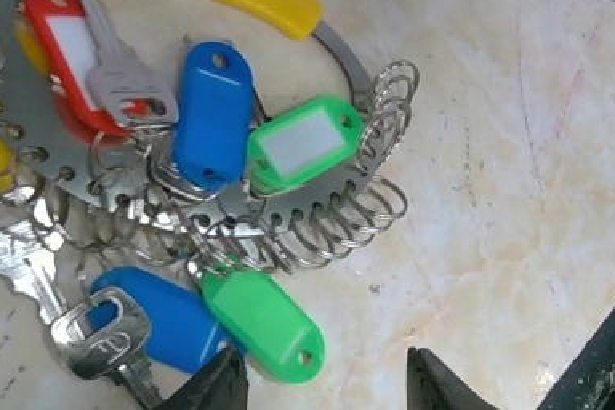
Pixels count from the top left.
Input: A vertical partition drawn in the image halfway between the red tag at (x=53, y=10) and the green tag at (x=249, y=303) splits the picture in two. Which part holds the green tag at (x=249, y=303): left or right?
Output: right
Input: If you faced the camera, which of your ears, right or left, would be farther from the red tag at (x=53, y=10)?
Output: left
Input: Reading the picture as a north-up map, is the red tag at (x=53, y=10) further north than the green tag at (x=249, y=303)?
Output: yes
